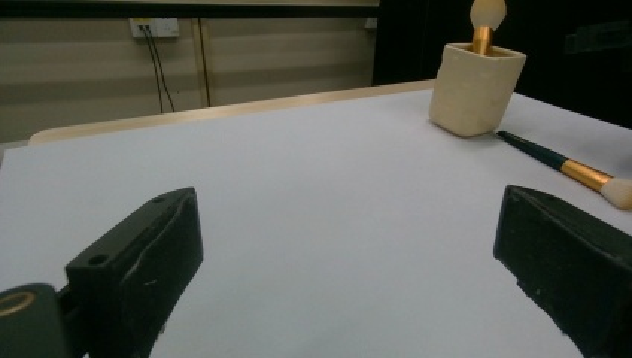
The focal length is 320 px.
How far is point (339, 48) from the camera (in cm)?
178.5
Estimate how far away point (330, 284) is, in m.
0.227
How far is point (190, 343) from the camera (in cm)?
18.6
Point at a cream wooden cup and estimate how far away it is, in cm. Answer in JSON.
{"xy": [477, 78], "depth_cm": 40.0}
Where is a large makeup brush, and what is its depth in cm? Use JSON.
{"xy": [613, 187], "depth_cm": 33.3}
